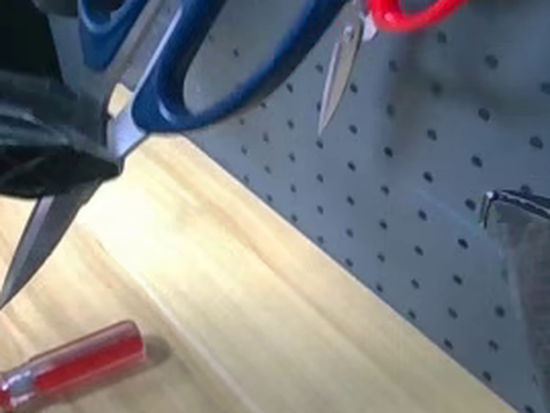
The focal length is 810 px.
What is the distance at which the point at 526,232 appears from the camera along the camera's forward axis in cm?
10.4

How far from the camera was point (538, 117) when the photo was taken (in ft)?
1.00

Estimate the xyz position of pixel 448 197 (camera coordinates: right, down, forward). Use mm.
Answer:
(73, -5, 366)

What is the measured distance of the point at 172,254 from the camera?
0.49 meters

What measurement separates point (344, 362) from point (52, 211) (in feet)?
0.71

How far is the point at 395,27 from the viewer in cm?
29.2

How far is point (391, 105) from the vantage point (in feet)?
1.21

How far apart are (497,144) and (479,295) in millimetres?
82

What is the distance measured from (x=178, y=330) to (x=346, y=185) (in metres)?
0.12

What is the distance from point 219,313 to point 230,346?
0.075ft

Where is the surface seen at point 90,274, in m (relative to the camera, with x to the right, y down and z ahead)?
(-0.111, 0.041, 0.480)

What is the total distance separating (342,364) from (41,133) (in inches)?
9.83

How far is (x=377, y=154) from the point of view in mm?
392

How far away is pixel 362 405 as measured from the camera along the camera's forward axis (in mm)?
407

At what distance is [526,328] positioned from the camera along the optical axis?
10.4cm

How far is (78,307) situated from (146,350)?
0.05 meters

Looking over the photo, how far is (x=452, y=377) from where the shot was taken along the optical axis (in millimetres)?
416

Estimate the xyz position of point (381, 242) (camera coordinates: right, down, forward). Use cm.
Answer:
(5.2, 1.7, 42.4)
